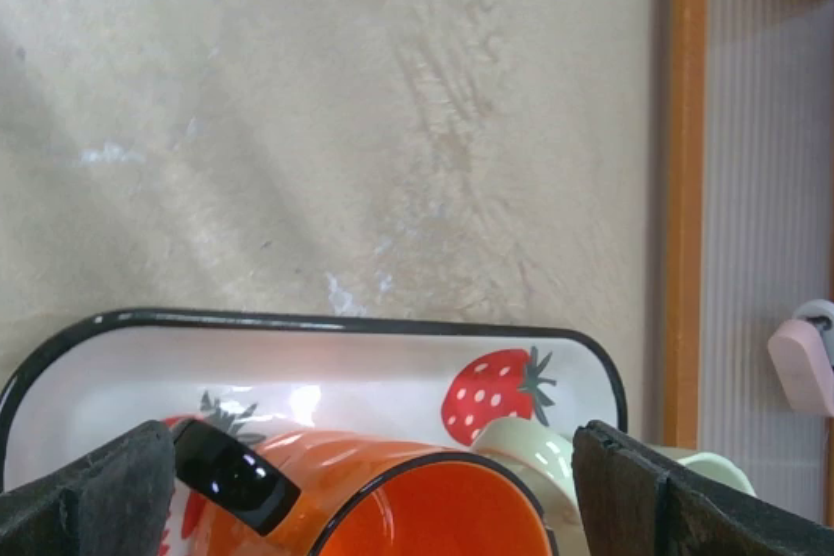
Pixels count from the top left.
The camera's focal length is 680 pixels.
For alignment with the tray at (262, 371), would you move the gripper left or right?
left
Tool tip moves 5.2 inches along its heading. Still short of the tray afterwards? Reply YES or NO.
NO
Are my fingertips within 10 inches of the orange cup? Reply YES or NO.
YES
